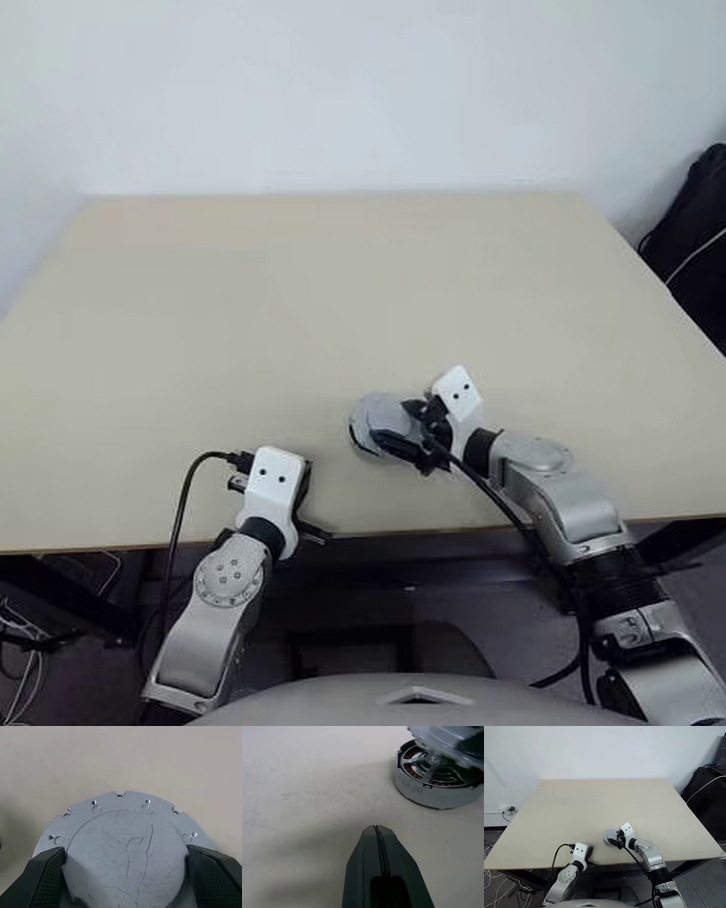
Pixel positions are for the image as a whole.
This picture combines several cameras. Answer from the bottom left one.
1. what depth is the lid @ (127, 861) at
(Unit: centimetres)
9.2 cm from the camera.
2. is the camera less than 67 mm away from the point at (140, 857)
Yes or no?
no
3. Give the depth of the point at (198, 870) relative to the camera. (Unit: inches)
About 3.5 in from the camera.
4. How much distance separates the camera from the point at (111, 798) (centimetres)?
It's roughly 11.5 cm from the lens.
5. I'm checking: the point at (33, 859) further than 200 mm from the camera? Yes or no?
no
